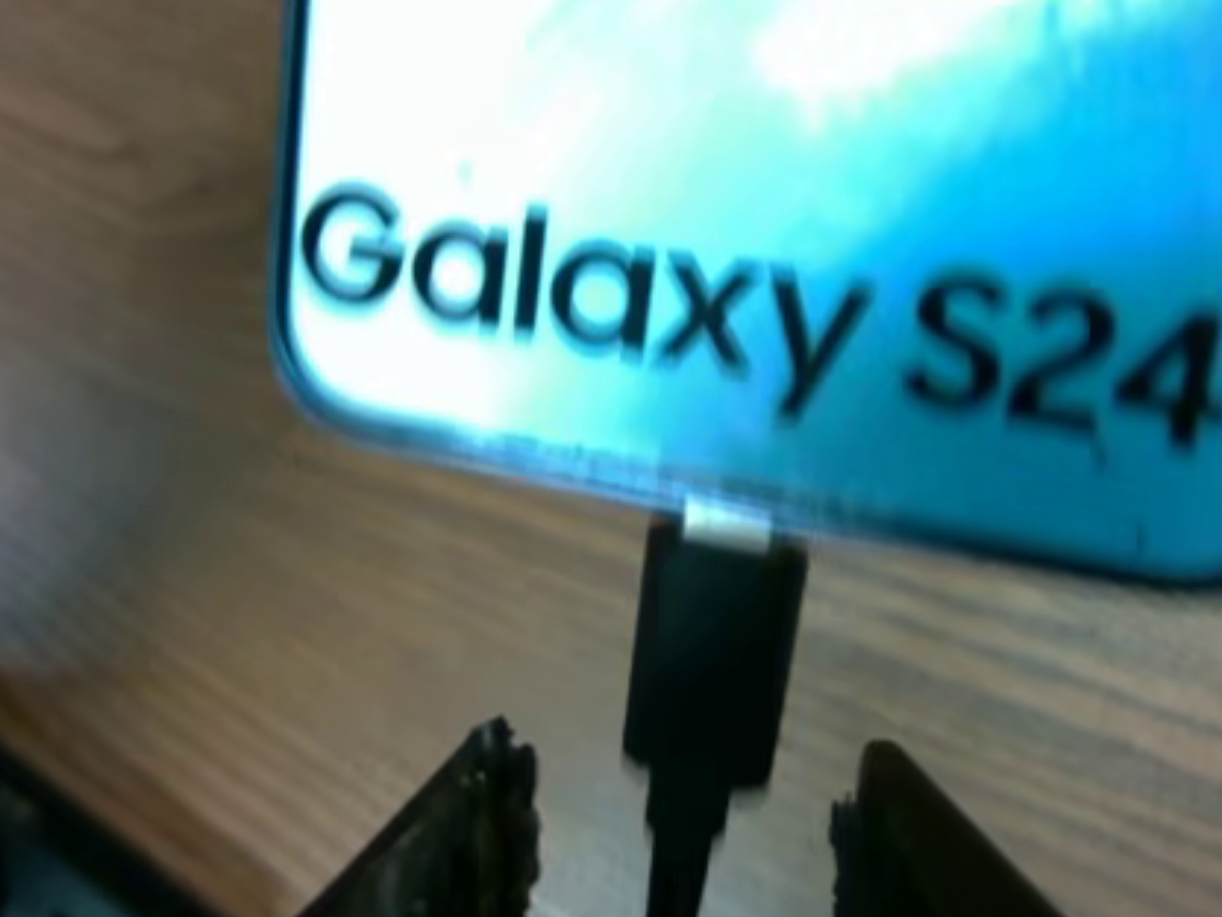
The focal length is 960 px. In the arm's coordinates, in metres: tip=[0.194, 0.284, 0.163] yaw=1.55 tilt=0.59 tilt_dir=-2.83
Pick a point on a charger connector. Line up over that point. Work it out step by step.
Charger connector: at (715, 633)
Spot straight below the gripper: (703, 786)
Gap right in the picture ~ 0.007 m
Gap up in the picture ~ 0.017 m
Picture right, in the arm's axes = (cos(yaw), sin(yaw)) = (cos(1.55), sin(1.55)) = (0.021, 1.000)
Picture up, in the arm's axes = (-sin(yaw), cos(yaw)) = (-1.000, 0.021)
Move = gap right * picture right + gap up * picture up = 0.007 * (0.021, 1.000) + 0.017 * (-1.000, 0.021) = (-0.017, 0.007) m
Goal = tip + move = (0.194, 0.284) + (-0.017, 0.007) = (0.177, 0.291) m
Distance to move = sqrt((-0.017)**2 + 0.007**2) = 0.018 m
Already lined up (within 0.02 m)? 0.018 < 0.02, so yes
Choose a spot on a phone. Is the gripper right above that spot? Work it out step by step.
Phone: at (862, 116)
Spot straight below the gripper: (703, 786)
Gap right in the picture ~ 0.019 m
Gap up in the picture ~ 0.049 m
Picture right, in the arm's axes = (cos(yaw), sin(yaw)) = (cos(1.55), sin(1.55)) = (0.021, 1.000)
Picture up, in the arm's axes = (-sin(yaw), cos(yaw)) = (-1.000, 0.021)
Move = gap right * picture right + gap up * picture up = 0.019 * (0.021, 1.000) + 0.049 * (-1.000, 0.021) = (-0.049, 0.020) m
Goal = tip + move = (0.194, 0.284) + (-0.049, 0.020) = (0.145, 0.304) m
Distance to move = sqrt((-0.049)**2 + 0.020**2) = 0.053 m
Lined up (within 0.02 m)? 0.053 >= 0.02, so no
